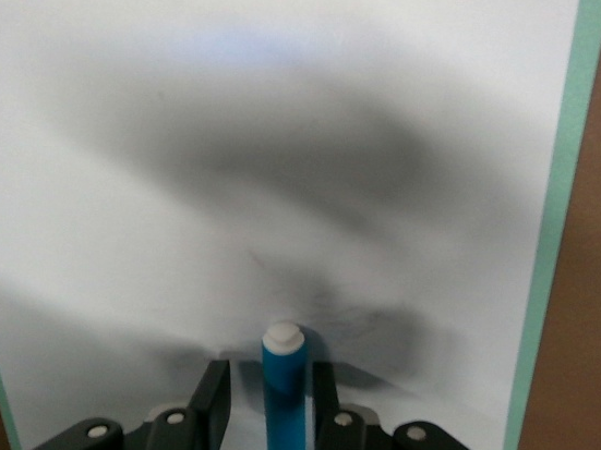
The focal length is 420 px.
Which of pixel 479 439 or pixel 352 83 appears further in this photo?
pixel 479 439

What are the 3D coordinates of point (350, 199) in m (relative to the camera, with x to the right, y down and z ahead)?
(0.017, -0.008, 0.141)

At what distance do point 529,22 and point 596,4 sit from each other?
0.018 metres

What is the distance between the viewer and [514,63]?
12.5cm

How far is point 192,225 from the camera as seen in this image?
0.149 m

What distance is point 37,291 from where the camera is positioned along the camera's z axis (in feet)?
0.533

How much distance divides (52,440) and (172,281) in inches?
2.47

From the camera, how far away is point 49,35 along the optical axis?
13.4cm

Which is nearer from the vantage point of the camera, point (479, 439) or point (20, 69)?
point (20, 69)

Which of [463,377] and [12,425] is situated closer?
[463,377]

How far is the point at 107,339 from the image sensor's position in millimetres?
166

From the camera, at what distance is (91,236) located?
0.153m

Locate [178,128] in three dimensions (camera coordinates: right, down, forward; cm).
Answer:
(-4.0, -3.2, 13.9)

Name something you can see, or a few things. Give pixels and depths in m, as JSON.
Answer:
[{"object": "blue marker", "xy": [285, 409], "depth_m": 0.154}]

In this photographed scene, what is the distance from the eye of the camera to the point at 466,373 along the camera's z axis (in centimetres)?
15.7

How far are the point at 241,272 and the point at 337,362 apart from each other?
0.051 metres

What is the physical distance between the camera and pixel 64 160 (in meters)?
0.146

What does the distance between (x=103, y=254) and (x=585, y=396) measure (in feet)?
0.621
